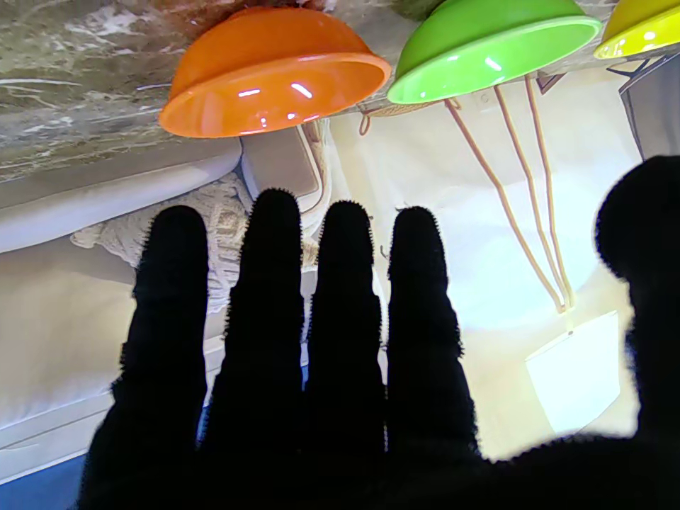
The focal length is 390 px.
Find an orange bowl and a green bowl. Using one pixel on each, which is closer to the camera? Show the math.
Orange bowl: pixel (281, 66), depth ~ 18.7 cm
Green bowl: pixel (483, 41), depth ~ 23.0 cm
Compare the depths: 18.7 < 23.0
Answer: orange bowl
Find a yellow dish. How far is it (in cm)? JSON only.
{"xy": [653, 23], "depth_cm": 26.9}
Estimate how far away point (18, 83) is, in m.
0.24
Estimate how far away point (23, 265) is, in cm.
47.6
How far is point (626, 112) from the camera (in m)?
0.81
